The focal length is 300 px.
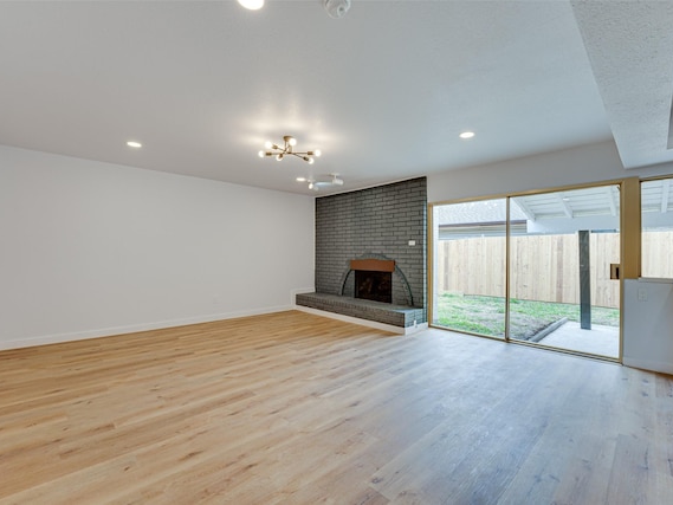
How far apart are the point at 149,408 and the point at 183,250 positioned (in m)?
3.28

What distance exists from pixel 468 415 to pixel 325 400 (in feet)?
3.74

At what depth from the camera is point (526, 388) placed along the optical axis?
276 cm

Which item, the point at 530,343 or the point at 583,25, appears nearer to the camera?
the point at 583,25

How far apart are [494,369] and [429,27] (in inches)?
125

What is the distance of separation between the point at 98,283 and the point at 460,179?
5589mm

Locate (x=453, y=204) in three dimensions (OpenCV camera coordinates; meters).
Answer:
(1.88, -0.77, 4.81)

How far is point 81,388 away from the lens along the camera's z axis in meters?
2.84

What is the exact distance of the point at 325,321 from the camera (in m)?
5.63

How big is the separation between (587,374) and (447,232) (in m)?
2.61

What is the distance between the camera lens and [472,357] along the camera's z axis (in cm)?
358

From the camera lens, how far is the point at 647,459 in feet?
5.89

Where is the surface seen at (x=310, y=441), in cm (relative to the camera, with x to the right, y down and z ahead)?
(-17, 125, 202)

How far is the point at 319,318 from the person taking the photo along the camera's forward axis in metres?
5.84

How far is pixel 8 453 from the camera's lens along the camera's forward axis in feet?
6.36

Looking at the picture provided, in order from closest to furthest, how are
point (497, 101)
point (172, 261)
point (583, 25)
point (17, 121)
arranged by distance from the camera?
point (583, 25), point (497, 101), point (17, 121), point (172, 261)

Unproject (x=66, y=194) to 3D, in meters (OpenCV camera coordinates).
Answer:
(-3.69, -0.80, 4.30)

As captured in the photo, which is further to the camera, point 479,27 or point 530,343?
point 530,343

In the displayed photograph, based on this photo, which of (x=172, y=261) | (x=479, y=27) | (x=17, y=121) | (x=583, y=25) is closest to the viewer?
(x=583, y=25)

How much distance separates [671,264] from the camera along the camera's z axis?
3.12 metres

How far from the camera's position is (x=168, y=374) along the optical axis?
3.17m

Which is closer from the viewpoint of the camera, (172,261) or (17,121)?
(17,121)

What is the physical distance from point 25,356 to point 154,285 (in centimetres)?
165
